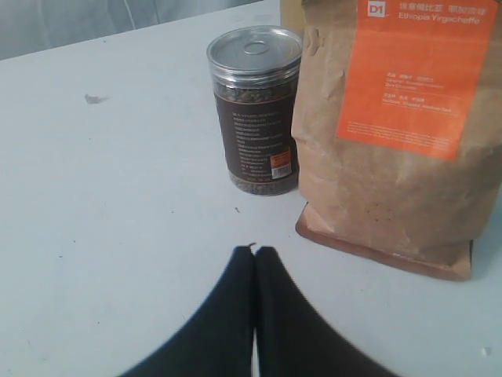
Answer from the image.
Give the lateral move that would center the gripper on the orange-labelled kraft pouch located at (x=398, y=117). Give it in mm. 79 millimetres to the right, roughly.
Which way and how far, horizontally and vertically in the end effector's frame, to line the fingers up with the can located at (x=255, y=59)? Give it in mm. Move the gripper 2 millimetres to the right and 50 millimetres up.
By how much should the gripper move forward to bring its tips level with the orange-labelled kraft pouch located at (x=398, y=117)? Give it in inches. Around 4.3 inches to go.
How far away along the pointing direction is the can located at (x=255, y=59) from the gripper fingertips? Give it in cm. 18.2 centimetres from the fingertips.
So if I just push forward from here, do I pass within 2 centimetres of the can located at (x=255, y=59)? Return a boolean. false
